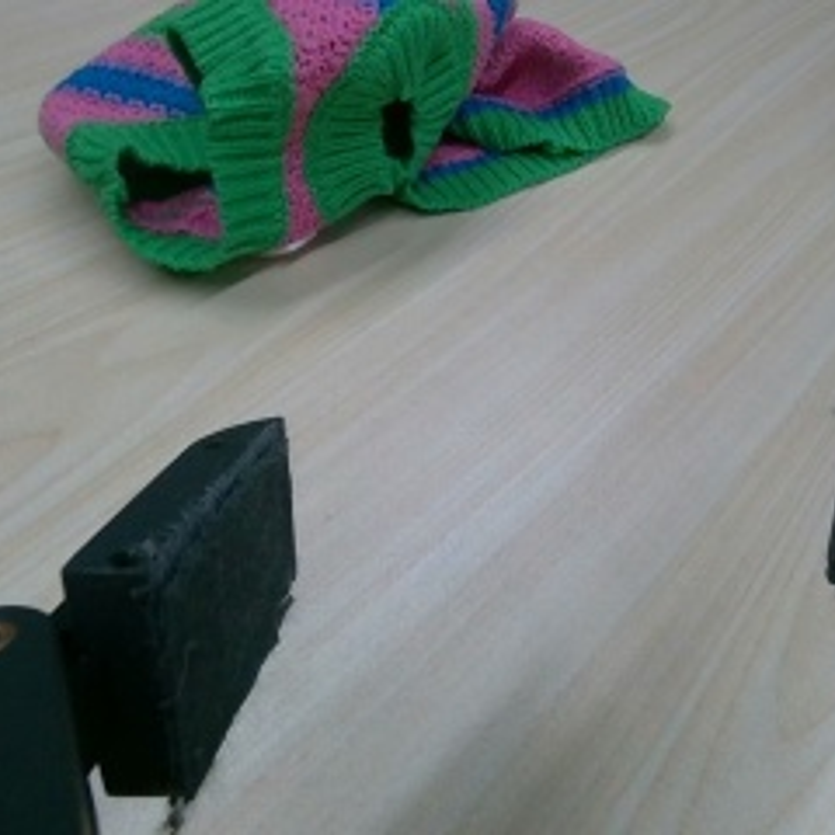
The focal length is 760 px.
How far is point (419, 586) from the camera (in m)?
0.163
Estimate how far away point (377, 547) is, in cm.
16.9
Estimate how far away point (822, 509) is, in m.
0.183
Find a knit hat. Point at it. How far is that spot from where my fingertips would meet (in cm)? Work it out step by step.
Where the fingertips would meet: pixel (562, 468), depth: about 11.4 cm
Knit hat: pixel (269, 113), depth: about 19.5 cm
Forward = object depth - fingertip depth = 19.5 - 11.4 = 8.1 cm
Right of the fingertips: about -6.9 cm
Down from the fingertips: about -8.6 cm
Total distance = sqrt(forward^2 + right^2 + down^2) = sqrt(8.1^2 + (-6.9)^2 + (-8.6)^2) = 13.7 cm
